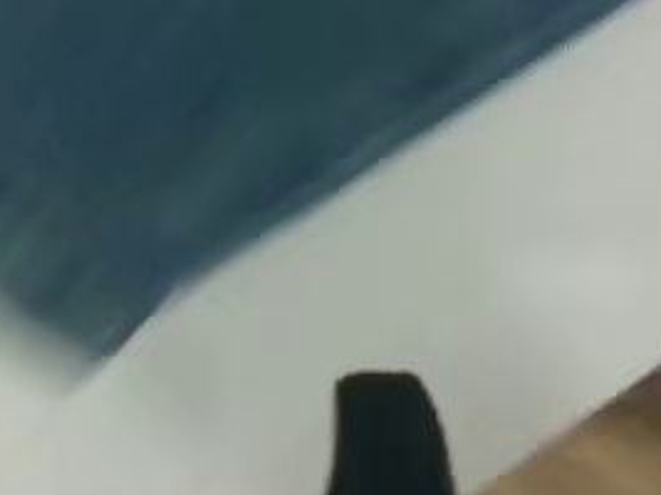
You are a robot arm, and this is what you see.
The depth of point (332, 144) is 24.4 centimeters.
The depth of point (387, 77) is 24.1 centimeters.
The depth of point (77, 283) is 25.0 centimeters.
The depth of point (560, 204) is 24.9 centimeters.
